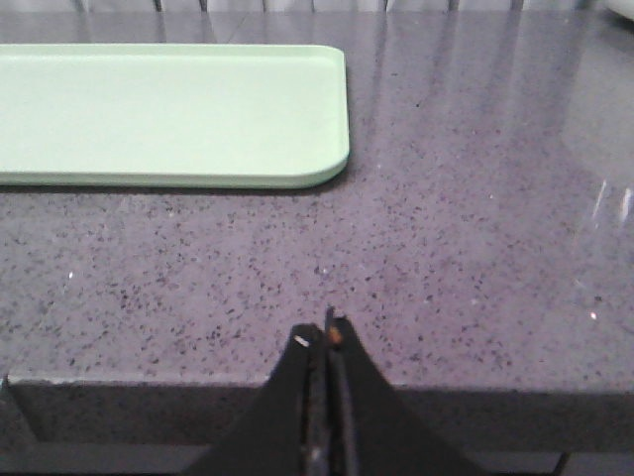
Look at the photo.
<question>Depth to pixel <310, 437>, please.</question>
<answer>approx. 7.3 cm</answer>
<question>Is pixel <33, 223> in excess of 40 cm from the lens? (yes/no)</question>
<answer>no</answer>
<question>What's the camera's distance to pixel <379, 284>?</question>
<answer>approx. 21.2 cm</answer>
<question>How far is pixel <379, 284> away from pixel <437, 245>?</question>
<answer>approx. 4.1 cm</answer>
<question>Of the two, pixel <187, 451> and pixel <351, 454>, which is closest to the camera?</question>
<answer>pixel <351, 454></answer>
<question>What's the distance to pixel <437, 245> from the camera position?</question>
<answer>approx. 23.4 cm</answer>
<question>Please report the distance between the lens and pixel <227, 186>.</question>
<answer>approx. 27.1 cm</answer>
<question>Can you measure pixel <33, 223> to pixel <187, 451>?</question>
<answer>approx. 14.6 cm</answer>
